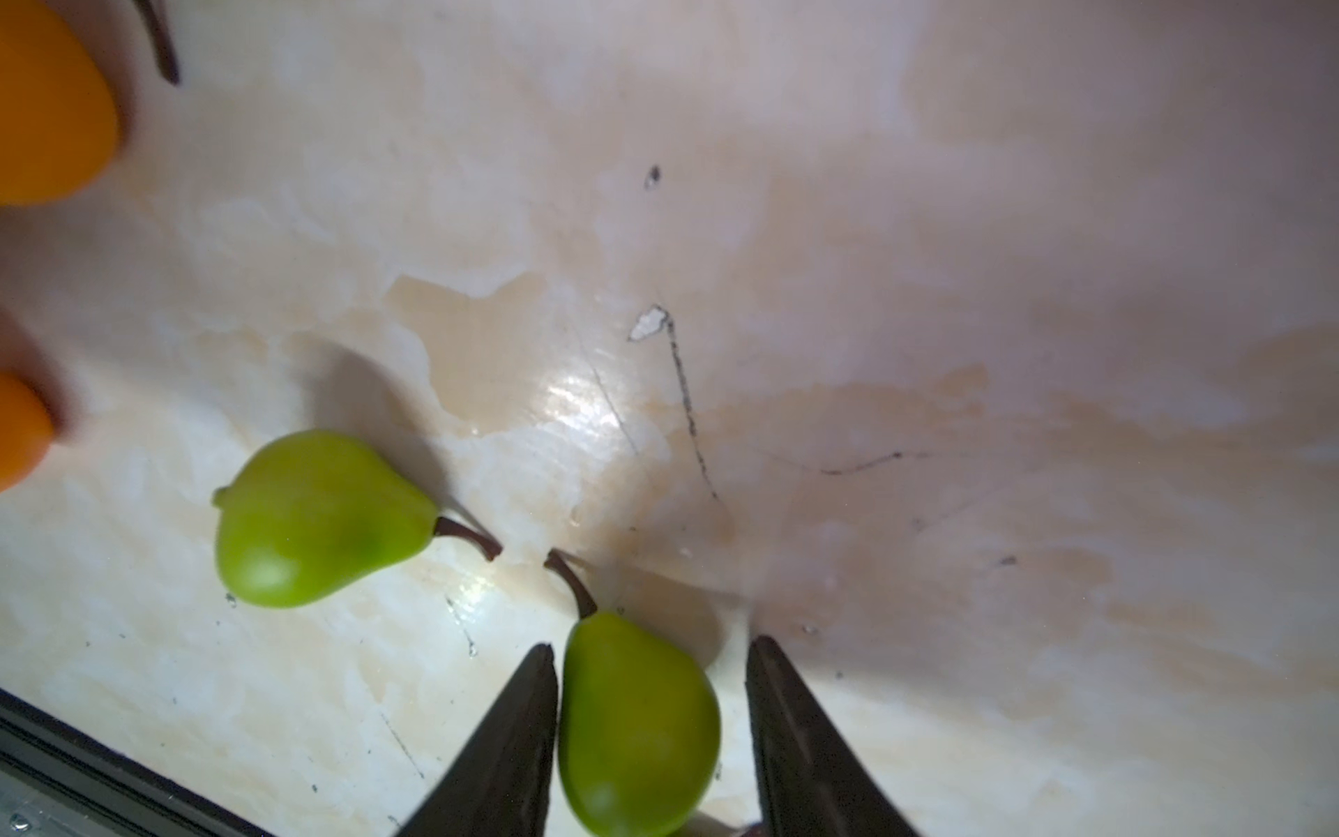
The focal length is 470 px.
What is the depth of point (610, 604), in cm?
10.2
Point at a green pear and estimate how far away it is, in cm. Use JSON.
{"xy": [323, 518], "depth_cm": 8.1}
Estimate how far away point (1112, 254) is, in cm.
6.2
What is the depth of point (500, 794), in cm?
6.3
